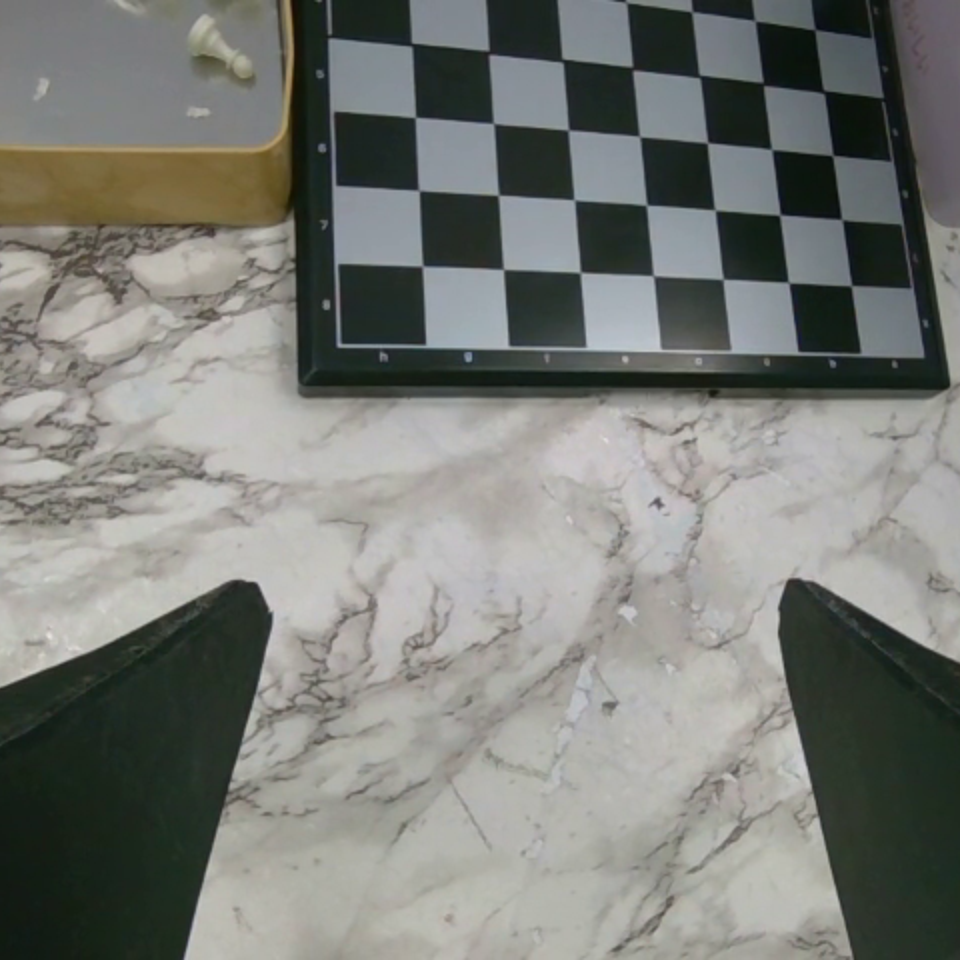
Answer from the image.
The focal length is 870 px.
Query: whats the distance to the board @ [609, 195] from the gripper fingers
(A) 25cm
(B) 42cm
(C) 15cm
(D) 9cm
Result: (A)
